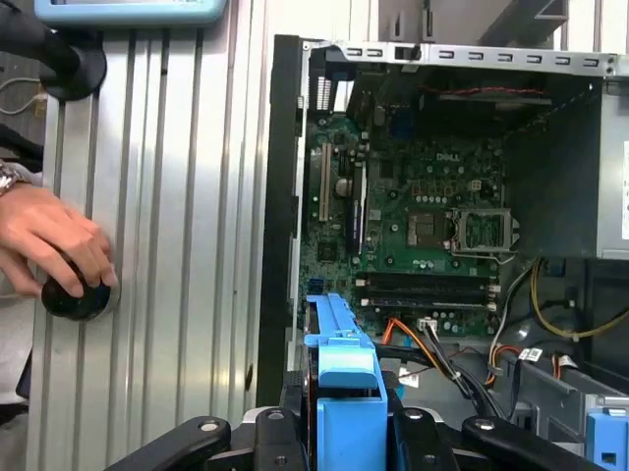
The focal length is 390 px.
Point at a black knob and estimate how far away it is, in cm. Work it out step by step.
Pixel: (74, 299)
Endpoints: (47, 279), (99, 313)
Size in pixels = sqrt((99 - 47)^2 + (313 - 279)^2) = 62 px
Physical size: about 6.3 cm
Distance = focal length * physical size / size in pixels = 390 * 6.3 / 62 = 39.6 cm
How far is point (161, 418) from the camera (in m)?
0.453
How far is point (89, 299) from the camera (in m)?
0.410
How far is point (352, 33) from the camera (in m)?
0.465
